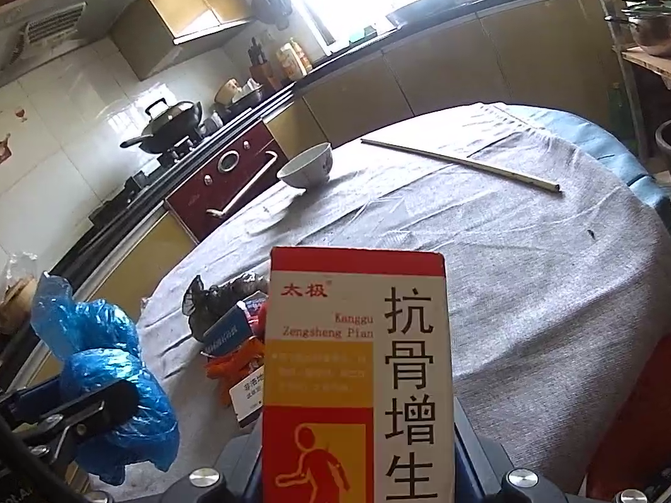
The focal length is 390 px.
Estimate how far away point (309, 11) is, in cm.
176.8
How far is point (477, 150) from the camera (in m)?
0.50
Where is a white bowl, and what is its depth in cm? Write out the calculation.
Position in the image: (308, 169)
Endpoints: (284, 181), (332, 157)
Apparent size = √((332 - 284)² + (181 - 157)²) = 54 px
Actual size ≈ 9.9 cm
Depth = focal length · actual size / apparent size = 390 · 9.9 / 54 = 71.5 cm
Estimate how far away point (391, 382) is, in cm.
9.0
